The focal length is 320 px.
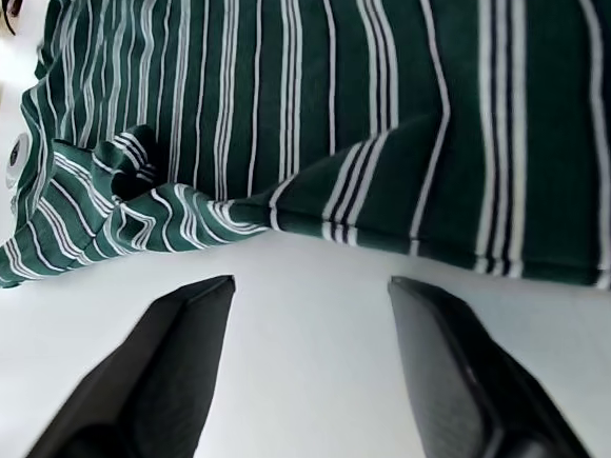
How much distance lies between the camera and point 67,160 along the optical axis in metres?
0.22

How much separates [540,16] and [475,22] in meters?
0.02

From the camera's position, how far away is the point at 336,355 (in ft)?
0.37

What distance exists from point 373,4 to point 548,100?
0.07m

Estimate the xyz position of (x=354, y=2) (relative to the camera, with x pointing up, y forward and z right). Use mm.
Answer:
(87, 130, 19)

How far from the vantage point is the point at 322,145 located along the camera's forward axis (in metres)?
0.13

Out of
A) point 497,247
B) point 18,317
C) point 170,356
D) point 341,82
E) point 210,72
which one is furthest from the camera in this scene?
point 18,317

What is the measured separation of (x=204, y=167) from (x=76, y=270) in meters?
0.15

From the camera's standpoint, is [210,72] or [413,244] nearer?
[413,244]

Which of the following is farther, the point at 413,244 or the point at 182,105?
the point at 182,105

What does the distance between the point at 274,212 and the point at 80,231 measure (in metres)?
0.18

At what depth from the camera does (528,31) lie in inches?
3.77

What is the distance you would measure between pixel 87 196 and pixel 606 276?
0.26 meters

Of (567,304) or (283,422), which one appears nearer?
(567,304)

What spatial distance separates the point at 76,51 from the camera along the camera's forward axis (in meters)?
0.31

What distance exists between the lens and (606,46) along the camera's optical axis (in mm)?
85

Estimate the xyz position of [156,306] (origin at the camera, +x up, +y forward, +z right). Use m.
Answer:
(-0.018, 0.070, -0.034)

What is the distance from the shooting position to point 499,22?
10.0 centimetres

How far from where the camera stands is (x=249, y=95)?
0.16 metres

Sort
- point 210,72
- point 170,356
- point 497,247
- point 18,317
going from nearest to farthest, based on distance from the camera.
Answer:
1. point 170,356
2. point 497,247
3. point 210,72
4. point 18,317

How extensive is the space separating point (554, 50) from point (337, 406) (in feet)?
0.42

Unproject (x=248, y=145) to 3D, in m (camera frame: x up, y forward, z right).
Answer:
(0.039, 0.154, -0.027)

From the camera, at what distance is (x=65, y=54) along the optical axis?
0.32m
